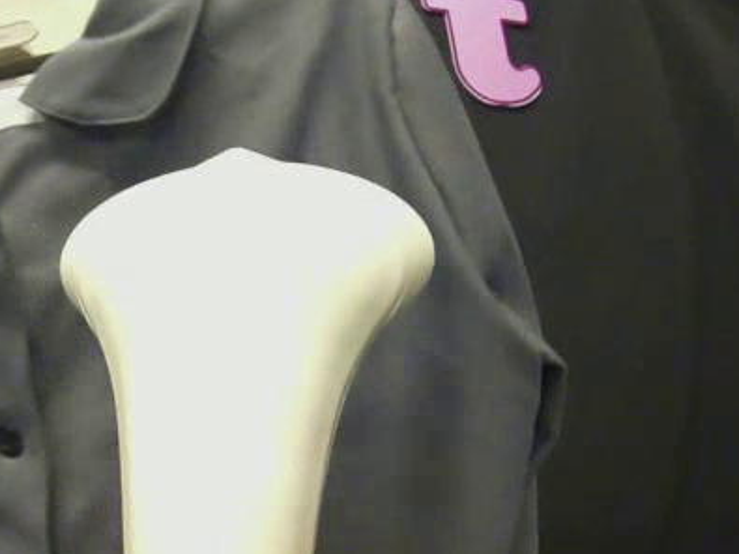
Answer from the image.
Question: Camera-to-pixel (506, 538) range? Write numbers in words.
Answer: Twenty-four centimetres

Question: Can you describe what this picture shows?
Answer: A smooth white object with a wide, rounded head is in front of a dark grey collared garment, with a black surface and a pink letter off to the side.

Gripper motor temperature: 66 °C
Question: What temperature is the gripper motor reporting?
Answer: 66 °C

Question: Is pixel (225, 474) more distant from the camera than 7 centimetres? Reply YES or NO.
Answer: YES

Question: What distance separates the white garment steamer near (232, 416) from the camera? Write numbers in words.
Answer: Eleven centimetres

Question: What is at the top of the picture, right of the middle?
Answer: A pink letter t

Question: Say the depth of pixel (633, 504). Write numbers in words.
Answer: Ninety-seven centimetres

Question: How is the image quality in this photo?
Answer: The image is soft and a bit grainy, and the brightest area is washed out.

